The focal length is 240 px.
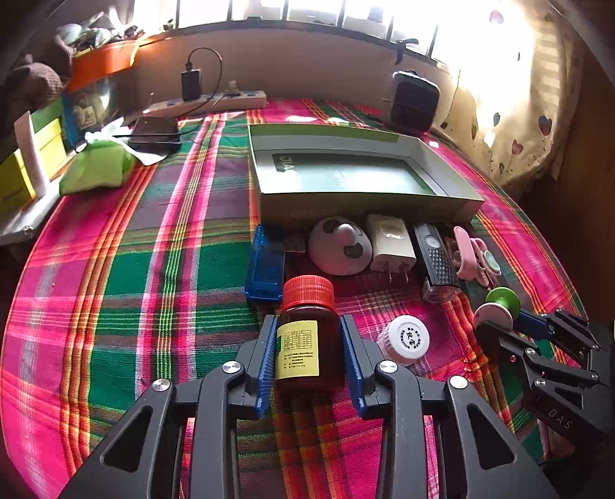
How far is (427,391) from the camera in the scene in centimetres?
6.6

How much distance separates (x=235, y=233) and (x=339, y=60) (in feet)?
1.90

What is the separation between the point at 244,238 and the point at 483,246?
0.687 feet

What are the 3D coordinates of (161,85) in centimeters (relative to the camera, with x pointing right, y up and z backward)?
(-37.8, 45.8, -39.8)

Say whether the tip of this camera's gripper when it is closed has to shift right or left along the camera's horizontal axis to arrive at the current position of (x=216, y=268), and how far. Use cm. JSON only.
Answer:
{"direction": "left", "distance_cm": 5.9}

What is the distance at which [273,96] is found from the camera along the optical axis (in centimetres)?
47.2

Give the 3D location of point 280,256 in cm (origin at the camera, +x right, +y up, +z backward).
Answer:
(-1.6, 0.2, -14.5)

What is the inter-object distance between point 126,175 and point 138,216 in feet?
0.25

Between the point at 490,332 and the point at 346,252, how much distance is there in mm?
120

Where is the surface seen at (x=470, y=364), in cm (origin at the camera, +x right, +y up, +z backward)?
(11.2, -7.1, -12.2)

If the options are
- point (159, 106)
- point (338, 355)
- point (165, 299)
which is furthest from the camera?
point (159, 106)

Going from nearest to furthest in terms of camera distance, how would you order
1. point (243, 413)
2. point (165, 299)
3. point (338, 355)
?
point (243, 413), point (338, 355), point (165, 299)

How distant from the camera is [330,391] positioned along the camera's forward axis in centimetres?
9.2

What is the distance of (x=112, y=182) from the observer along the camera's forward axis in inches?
7.13

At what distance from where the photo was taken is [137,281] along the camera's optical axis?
131mm

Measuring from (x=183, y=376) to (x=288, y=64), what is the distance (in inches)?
25.32

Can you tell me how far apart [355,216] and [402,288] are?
0.211ft

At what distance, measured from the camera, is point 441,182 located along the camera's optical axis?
26.5 cm

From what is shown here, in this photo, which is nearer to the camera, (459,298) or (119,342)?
(119,342)

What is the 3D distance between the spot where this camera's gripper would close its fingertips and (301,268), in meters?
0.04

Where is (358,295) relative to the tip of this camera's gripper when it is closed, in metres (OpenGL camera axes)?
(0.033, 0.012, -0.018)

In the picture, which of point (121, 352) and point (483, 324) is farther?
point (483, 324)

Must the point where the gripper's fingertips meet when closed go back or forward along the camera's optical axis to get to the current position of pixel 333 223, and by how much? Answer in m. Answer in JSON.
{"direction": "forward", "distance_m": 0.029}

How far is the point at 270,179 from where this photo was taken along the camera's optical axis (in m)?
0.21

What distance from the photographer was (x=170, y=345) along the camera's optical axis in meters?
0.11

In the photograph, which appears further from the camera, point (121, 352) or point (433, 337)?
point (433, 337)

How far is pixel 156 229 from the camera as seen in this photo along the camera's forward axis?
0.16 metres
